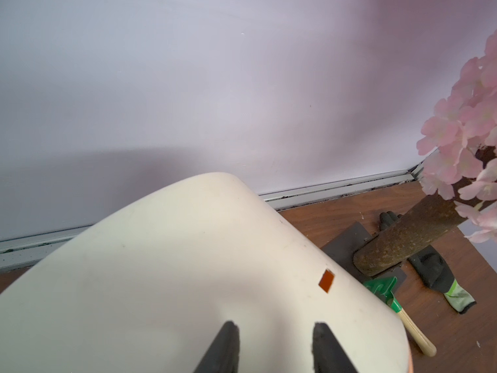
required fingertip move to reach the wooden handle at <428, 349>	26.7 centimeters to the right, then 29.1 centimeters down, then 16.7 centimeters forward
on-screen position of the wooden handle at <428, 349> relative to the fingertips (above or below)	below
